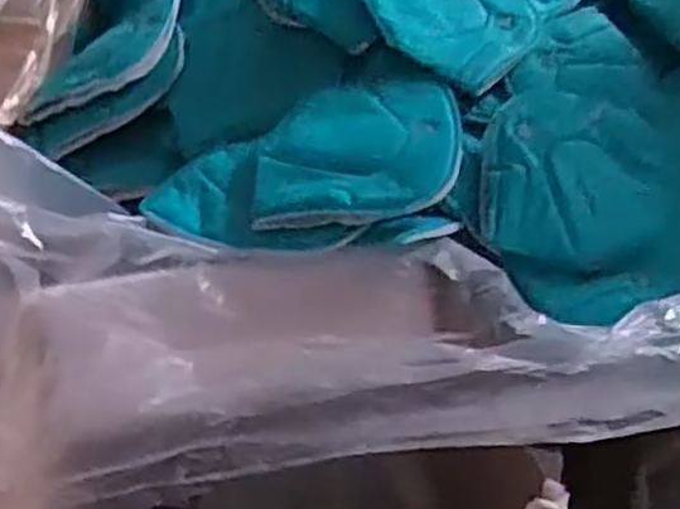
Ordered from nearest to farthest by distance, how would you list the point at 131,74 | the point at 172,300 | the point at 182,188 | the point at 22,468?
the point at 22,468
the point at 172,300
the point at 182,188
the point at 131,74

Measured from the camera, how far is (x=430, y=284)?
1.402ft

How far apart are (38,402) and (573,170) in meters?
0.294

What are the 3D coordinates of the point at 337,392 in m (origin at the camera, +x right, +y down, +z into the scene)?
(-0.001, 0.052, 0.335)

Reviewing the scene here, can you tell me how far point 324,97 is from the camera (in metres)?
0.499

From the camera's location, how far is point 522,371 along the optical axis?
0.343 m

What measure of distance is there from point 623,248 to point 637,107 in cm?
10.2

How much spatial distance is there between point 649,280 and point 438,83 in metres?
0.155

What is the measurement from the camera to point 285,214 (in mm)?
432

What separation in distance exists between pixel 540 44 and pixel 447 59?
0.223 ft

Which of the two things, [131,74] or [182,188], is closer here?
[182,188]

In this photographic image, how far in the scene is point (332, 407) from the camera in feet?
1.107

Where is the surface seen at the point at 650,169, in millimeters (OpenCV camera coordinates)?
(174, -48, 496)

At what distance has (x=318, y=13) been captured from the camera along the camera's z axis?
518 millimetres

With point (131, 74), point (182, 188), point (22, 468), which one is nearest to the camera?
point (22, 468)

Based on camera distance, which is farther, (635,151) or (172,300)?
(635,151)

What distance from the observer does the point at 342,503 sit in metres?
0.511

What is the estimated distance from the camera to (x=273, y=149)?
473 mm

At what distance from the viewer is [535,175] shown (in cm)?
46.9

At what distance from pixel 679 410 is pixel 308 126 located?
0.771 feet

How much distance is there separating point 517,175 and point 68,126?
0.289 meters

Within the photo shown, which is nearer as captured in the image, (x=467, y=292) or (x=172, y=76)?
(x=467, y=292)

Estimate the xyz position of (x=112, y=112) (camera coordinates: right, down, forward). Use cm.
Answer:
(-14.2, -8.8, 55.7)
